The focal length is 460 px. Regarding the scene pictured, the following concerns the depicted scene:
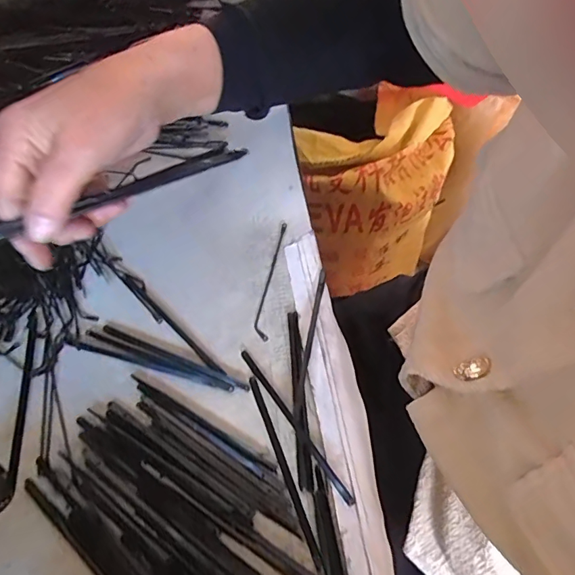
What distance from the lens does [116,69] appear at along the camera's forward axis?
0.831 ft

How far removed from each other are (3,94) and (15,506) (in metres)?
0.352

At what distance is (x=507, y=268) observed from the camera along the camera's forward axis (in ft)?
0.737

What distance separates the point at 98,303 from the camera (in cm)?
29.3

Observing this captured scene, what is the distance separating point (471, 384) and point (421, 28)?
0.717ft

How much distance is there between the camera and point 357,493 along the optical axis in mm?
220

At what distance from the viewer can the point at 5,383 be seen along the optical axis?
26.7 cm

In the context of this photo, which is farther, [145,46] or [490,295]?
[145,46]

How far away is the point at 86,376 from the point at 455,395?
20.4 centimetres

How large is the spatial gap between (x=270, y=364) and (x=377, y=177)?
420 millimetres

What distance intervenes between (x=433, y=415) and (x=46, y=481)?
0.202m

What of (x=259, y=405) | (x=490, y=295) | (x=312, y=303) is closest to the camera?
(x=490, y=295)

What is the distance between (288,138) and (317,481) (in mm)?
254

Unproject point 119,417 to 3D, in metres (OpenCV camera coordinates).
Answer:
(-0.092, 0.071, 0.252)

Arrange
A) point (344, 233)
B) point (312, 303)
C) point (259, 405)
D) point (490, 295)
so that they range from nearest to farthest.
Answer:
point (490, 295)
point (259, 405)
point (312, 303)
point (344, 233)

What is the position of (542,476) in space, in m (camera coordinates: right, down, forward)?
(0.105, 0.078, 0.188)

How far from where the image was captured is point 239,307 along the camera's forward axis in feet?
0.939

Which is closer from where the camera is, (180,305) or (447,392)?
(447,392)

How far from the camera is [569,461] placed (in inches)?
7.00

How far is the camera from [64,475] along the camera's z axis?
0.780ft

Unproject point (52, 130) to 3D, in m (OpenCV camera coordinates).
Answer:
(-0.125, -0.084, 0.244)

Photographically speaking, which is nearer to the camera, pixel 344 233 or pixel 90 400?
pixel 90 400

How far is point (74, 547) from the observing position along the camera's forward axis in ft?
0.727
